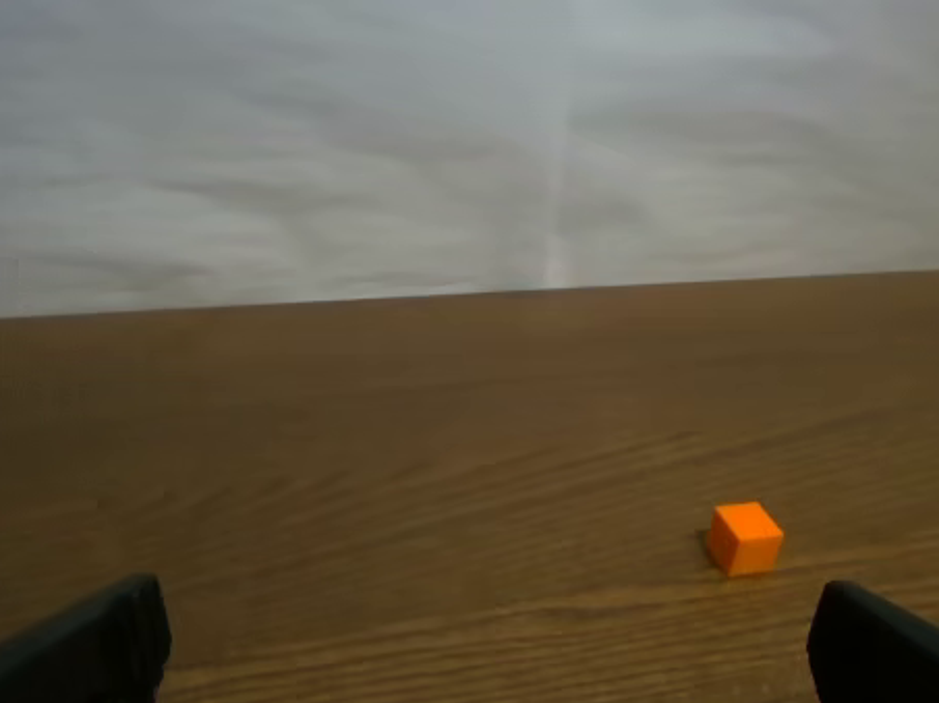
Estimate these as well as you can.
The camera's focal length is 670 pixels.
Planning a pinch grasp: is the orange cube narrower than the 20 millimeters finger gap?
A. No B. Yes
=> A.
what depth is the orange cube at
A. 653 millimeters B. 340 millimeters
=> B.
